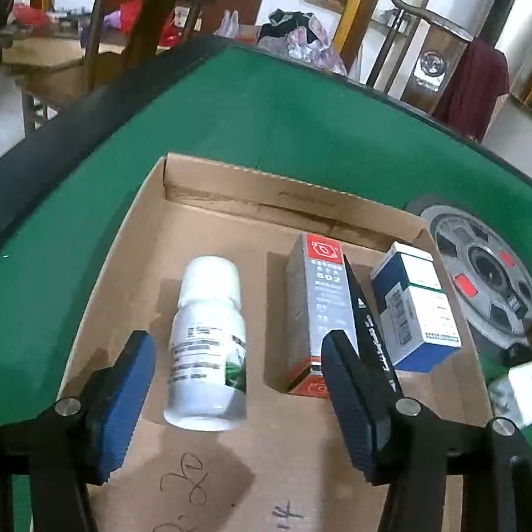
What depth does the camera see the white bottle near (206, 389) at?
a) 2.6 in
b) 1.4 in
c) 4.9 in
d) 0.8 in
c) 4.9 in
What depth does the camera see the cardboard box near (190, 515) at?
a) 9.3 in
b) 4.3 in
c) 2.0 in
b) 4.3 in
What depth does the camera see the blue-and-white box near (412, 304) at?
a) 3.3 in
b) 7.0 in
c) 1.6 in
b) 7.0 in
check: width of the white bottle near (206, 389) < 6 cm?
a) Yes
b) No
a) Yes
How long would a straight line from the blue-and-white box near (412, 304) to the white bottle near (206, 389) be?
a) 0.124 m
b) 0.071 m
a) 0.124 m
